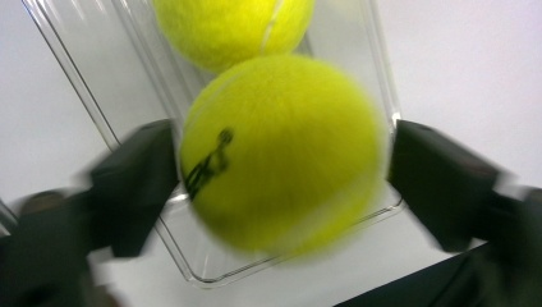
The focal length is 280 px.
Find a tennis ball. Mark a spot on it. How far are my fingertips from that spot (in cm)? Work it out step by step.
Where the fingertips would meet: pixel (283, 141), depth ≈ 10.8 cm
Tennis ball: pixel (223, 32), depth ≈ 9.2 cm
Forward = object depth − fingertip depth = 9.2 − 10.8 = -1.6 cm
Right of the fingertips ≈ -2.1 cm
Down from the fingertips ≈ -3.6 cm
Total distance = √(forward² + right² + down²) = √((-1.6)² + (-2.1)² + (-3.6)²) = 4.5 cm
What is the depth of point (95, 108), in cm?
15.6
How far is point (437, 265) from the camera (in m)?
0.231
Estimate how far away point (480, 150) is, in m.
0.201
